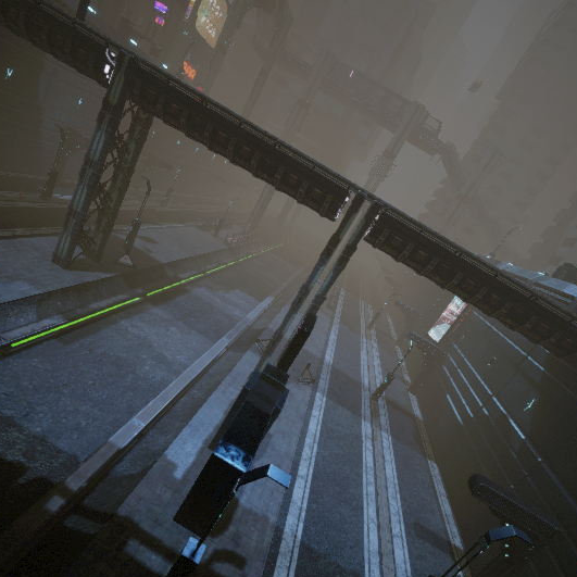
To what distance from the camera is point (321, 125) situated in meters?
72.0

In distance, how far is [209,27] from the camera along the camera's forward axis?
193ft

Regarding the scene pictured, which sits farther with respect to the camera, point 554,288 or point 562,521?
point 554,288

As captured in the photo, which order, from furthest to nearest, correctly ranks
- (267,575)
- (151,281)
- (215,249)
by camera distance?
(215,249)
(151,281)
(267,575)

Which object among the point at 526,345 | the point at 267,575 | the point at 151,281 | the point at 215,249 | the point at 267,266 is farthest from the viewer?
the point at 267,266

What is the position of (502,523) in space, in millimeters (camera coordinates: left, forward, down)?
(-8527, 13186, 9357)

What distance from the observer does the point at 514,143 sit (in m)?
66.6

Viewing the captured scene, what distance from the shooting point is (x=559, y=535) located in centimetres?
1263

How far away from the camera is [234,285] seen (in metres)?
36.0

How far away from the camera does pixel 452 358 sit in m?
29.0

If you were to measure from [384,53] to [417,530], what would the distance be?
3039 inches

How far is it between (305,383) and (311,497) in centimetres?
890

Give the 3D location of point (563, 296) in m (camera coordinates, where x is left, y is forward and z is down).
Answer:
(-17.03, 21.05, 0.50)

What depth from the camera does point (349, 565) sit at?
1261 centimetres

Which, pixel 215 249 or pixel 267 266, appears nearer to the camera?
pixel 215 249

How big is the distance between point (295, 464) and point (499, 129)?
7548 centimetres

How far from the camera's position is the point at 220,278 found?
35.6m

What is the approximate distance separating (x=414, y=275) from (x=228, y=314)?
38633mm

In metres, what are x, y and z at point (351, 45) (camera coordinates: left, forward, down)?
(-11.61, 65.47, -44.34)

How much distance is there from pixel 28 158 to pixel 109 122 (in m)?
17.9

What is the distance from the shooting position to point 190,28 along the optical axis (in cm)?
5542

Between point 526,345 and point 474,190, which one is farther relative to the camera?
point 474,190

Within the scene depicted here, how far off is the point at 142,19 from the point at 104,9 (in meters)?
14.3
